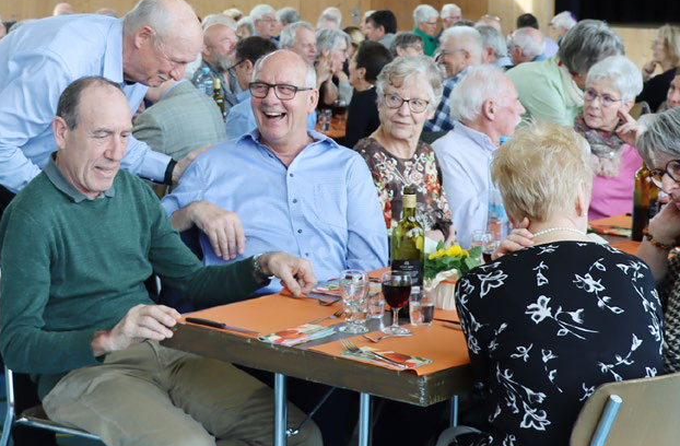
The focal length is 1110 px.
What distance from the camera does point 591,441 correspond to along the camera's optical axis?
207 cm

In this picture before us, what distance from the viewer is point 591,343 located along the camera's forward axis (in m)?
2.13

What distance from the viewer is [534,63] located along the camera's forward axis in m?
6.19

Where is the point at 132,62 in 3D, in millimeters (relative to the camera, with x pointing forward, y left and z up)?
(3477, 640, 495)

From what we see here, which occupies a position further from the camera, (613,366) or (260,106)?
(260,106)

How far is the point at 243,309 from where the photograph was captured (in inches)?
110

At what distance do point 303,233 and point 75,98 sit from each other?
89 cm

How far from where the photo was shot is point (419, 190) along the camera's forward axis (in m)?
4.10

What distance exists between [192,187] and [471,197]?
47.0 inches

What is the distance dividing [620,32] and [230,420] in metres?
14.3

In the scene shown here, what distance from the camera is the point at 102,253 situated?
9.78ft

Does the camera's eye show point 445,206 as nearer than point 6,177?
No

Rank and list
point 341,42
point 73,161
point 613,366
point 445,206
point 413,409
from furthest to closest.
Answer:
1. point 341,42
2. point 445,206
3. point 413,409
4. point 73,161
5. point 613,366

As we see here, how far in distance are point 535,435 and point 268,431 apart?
38.4 inches

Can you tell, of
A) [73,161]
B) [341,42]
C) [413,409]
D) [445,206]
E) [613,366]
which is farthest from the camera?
[341,42]

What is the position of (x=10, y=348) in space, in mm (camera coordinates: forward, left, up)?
(2742, 802, -305)

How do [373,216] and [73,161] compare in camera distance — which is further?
[373,216]

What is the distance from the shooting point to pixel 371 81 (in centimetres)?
707

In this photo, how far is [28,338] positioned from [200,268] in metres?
0.61

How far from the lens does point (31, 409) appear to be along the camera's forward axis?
301 cm

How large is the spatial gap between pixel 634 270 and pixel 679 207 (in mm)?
705

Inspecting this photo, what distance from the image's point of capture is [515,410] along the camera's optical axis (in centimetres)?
218

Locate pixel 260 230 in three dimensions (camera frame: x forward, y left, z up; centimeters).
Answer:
(353, 25, -2)
